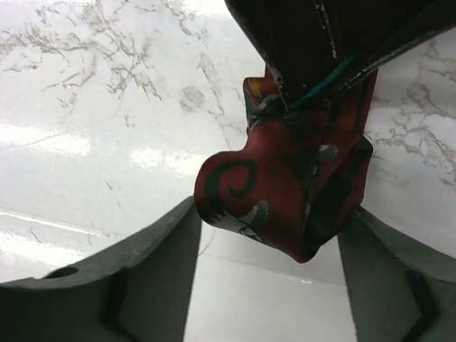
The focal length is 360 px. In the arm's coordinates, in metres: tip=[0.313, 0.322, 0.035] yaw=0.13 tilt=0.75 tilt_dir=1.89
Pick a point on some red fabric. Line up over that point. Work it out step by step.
Red fabric: pixel (287, 190)
Going straight down, the gripper lands at: (268, 209)
Gap right in the picture: about 0.011 m
Gap up in the picture: about 0.013 m
Picture right, in the arm's axes = (cos(yaw), sin(yaw)) = (cos(0.13), sin(0.13)) = (0.992, 0.130)
Picture up, in the arm's axes = (-sin(yaw), cos(yaw)) = (-0.130, 0.992)
Move = gap right * picture right + gap up * picture up = 0.011 * (0.992, 0.130) + 0.013 * (-0.130, 0.992) = (0.009, 0.014) m
New position = tip + move = (0.313, 0.322) + (0.009, 0.014) = (0.322, 0.336) m
Length of the move = sqrt(0.009^2 + 0.014^2) = 0.017 m
Lined up before the move (within 0.02 m)? 0.017 < 0.02, so yes
